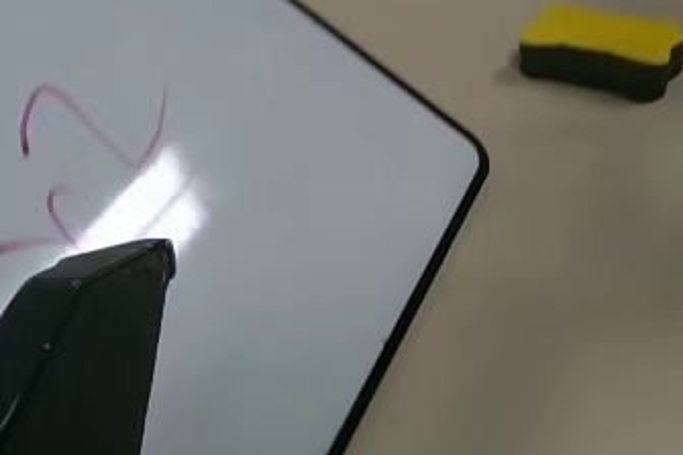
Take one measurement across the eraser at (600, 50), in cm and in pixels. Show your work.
Actual span ≈ 4.1 cm
Opposite edges: (595, 89), (606, 12)
Span in pixels = sqrt((606 - 595)^2 + (89 - 12)^2) = 78 px
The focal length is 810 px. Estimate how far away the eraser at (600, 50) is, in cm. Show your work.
Distance = focal length * actual span / span in pixels = 810 * 4.1 / 78 = 42.6 cm
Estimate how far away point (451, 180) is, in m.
0.382
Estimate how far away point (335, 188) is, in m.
0.349
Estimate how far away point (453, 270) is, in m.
0.370
